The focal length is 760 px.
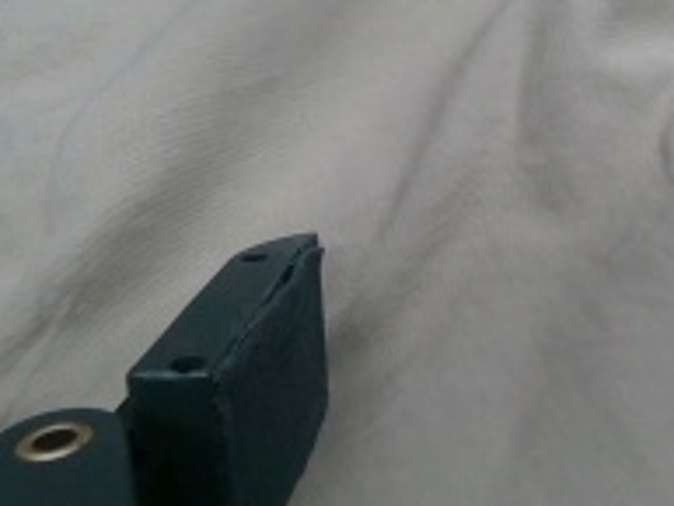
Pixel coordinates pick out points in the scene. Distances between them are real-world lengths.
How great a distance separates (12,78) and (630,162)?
0.101 meters

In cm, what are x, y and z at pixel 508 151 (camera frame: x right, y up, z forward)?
(2.6, 1.5, 11.0)

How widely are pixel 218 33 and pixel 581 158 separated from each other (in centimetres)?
6.5

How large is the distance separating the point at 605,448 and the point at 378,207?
4.5cm

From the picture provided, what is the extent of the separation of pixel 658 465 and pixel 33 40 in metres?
0.122

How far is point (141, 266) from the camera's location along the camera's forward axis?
10.8 centimetres

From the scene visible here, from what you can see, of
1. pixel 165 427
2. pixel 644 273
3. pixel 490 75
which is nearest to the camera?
pixel 165 427

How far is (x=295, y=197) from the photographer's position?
11.1 cm

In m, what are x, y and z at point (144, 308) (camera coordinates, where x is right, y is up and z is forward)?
(-0.025, -0.007, 0.106)

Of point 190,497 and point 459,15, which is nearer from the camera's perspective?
point 190,497

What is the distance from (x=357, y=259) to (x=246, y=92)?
3.7cm

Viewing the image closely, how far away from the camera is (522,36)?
12.3cm

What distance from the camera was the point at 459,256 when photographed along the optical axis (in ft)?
0.333

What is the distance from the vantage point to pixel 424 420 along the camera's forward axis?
9.3cm

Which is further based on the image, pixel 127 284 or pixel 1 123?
pixel 1 123

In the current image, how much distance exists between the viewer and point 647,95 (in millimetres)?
107

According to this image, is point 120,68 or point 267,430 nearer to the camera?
point 267,430

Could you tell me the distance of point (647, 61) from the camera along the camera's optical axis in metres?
0.113

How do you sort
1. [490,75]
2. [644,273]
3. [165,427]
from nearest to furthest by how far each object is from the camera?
[165,427]
[644,273]
[490,75]

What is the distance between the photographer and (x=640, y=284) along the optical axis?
0.307 feet

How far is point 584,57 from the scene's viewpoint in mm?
116

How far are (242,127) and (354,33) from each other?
2.8cm

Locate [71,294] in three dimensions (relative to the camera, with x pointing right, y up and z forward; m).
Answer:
(-0.034, -0.005, 0.107)
